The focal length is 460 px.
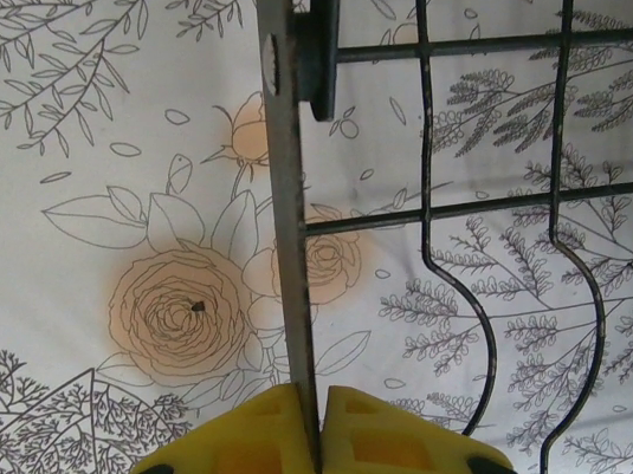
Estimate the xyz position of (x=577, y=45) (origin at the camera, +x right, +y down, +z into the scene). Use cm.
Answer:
(7.5, -5.5, 13.2)

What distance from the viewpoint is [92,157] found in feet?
0.39

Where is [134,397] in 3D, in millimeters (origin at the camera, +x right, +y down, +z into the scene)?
(-53, 47, 133)

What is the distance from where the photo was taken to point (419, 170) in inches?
5.21

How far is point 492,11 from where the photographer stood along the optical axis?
12.6 cm

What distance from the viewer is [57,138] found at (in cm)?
11.5

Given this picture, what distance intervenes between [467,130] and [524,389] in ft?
0.29

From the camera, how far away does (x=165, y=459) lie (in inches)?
2.57

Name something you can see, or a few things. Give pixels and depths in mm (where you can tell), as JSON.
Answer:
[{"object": "dish rack", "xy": [283, 193]}, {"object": "floral tabletop", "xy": [75, 193], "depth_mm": 118}]

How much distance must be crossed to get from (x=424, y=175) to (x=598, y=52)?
0.06 m

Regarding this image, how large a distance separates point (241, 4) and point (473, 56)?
0.06m

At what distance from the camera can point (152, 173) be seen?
12.0cm

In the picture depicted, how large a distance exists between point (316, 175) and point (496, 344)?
3.19 inches

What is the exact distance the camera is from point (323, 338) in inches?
5.46

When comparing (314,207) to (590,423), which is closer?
(314,207)

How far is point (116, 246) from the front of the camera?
12.3cm

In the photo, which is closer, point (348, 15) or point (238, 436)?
point (238, 436)

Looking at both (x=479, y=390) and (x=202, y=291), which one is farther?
(x=479, y=390)
